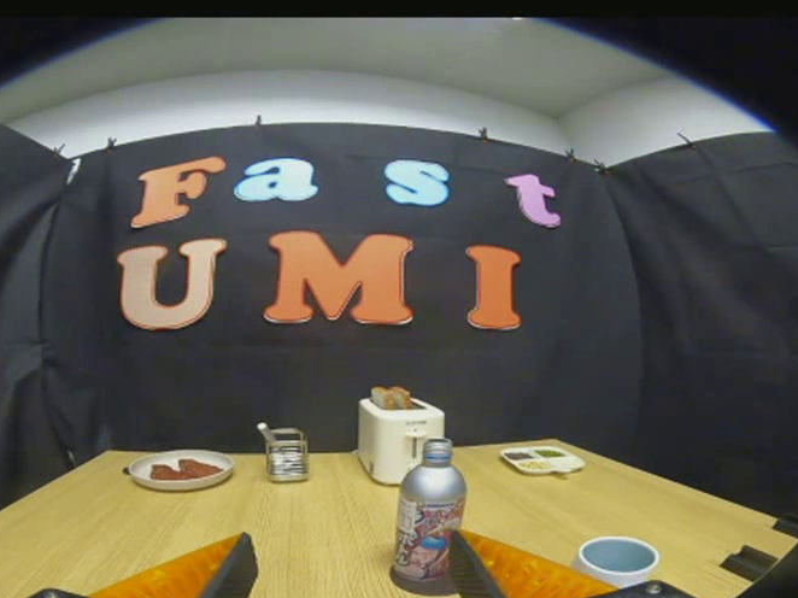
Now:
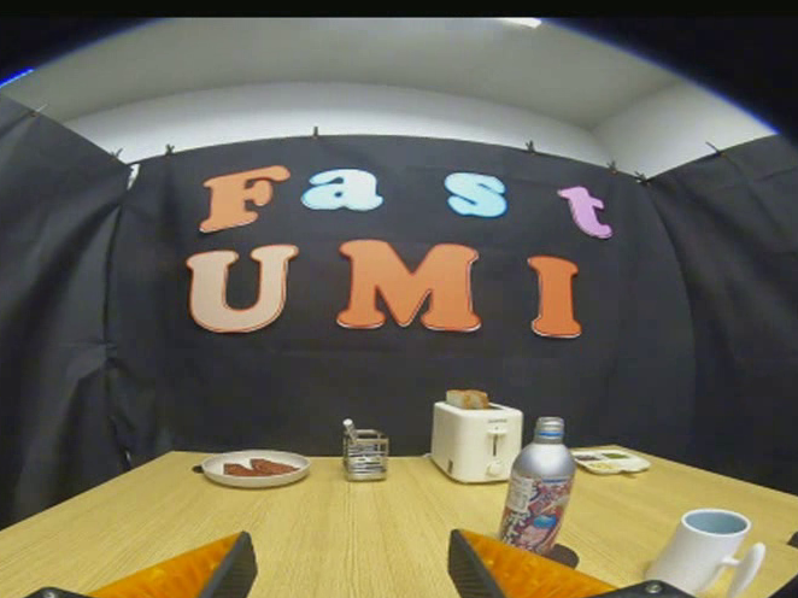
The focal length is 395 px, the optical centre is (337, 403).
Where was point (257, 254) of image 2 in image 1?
[186, 249]
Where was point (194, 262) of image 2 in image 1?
[125, 258]
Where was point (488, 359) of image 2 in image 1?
[420, 352]
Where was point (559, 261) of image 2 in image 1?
[501, 250]
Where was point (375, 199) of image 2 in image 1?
[310, 189]
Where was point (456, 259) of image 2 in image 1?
[389, 250]
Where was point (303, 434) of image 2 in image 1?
[234, 432]
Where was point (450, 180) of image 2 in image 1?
[390, 168]
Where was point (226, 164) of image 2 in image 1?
[163, 156]
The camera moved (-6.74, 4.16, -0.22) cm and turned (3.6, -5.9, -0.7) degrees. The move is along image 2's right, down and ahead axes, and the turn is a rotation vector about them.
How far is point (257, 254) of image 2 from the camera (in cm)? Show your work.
Same point in image 1: (186, 249)
Lens distortion: too large to triangulate
Estimated depth ≈ 84.4 cm
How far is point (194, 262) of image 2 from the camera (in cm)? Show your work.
Same point in image 1: (125, 258)
Lens distortion: too large to triangulate
Estimated depth ≈ 86.0 cm
